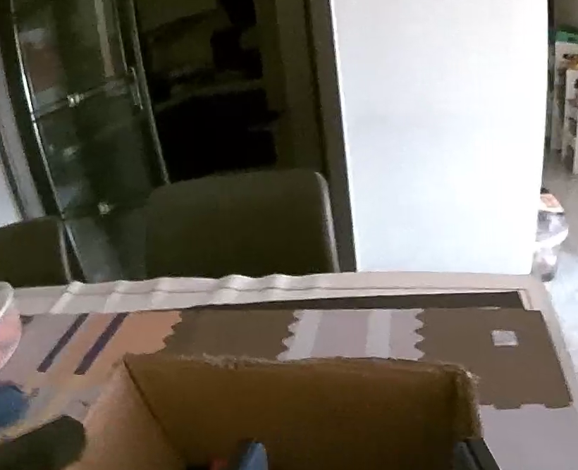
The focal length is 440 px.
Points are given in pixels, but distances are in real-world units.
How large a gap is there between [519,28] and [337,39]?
51.1 centimetres

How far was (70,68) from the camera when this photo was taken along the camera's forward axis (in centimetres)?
157.3

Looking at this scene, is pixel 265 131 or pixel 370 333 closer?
pixel 370 333

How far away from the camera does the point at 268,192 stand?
752 millimetres

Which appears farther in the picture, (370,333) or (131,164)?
(131,164)

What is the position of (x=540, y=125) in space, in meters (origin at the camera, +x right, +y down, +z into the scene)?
(0.712, -0.359, 1.106)

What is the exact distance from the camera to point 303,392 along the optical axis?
0.831 ft

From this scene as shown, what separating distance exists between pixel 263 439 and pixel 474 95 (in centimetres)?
114.8

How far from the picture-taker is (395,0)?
1.07 meters

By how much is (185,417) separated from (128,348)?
0.30m

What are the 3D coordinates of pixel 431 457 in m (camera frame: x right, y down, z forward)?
(0.096, 0.151, 0.257)

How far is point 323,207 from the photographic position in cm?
72.6

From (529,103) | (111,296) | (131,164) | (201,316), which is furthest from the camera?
(131,164)

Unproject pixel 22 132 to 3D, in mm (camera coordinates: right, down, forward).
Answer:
(-1254, -541, 1732)

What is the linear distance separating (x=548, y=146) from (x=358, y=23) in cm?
318.6

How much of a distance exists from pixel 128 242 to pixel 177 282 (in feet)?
4.34

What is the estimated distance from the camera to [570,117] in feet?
9.56

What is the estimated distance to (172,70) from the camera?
1552mm

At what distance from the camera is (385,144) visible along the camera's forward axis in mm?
1275

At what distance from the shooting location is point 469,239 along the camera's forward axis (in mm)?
1331

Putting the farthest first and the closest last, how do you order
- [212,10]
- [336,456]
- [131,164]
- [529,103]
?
[131,164]
[212,10]
[529,103]
[336,456]

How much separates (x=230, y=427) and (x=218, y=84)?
1.48 meters

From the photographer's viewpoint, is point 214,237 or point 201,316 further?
point 214,237
